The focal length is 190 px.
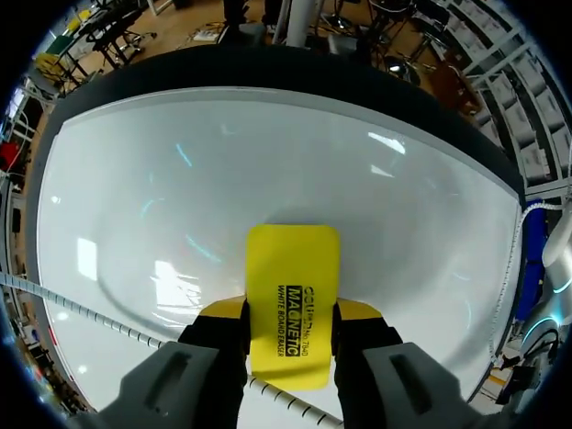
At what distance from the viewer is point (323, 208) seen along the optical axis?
0.423 ft

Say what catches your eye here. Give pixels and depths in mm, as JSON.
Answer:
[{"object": "eraser", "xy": [292, 299], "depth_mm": 93}, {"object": "whiteboard", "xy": [174, 194], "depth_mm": 122}]

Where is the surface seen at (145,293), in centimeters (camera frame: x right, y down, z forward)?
(-11.0, 6.1, 11.2)

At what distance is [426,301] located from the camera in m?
0.13

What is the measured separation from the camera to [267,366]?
0.276 feet

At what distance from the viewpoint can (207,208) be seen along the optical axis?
0.12 m

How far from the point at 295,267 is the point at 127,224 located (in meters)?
0.14

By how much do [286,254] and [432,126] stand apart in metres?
0.20

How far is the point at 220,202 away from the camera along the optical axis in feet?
0.41

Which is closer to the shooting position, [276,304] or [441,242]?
[276,304]

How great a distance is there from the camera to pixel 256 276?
9.6cm

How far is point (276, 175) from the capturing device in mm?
129

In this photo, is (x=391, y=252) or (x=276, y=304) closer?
(x=276, y=304)

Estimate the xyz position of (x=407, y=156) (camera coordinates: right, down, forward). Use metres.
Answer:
(0.105, -0.051, 0.139)

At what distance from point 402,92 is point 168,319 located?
11.91 inches

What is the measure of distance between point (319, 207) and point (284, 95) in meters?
0.09

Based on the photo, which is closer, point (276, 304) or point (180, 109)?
point (276, 304)

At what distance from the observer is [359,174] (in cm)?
13.3
